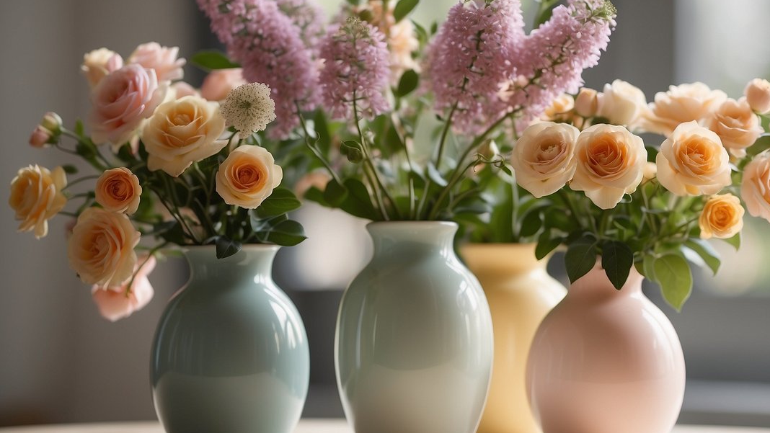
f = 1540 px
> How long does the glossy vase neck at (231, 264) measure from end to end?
0.07 m.
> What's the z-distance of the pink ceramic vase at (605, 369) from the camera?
1.31 m.
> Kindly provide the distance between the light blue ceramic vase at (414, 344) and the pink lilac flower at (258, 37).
0.30 m.
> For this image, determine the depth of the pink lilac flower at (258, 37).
1.34 m.
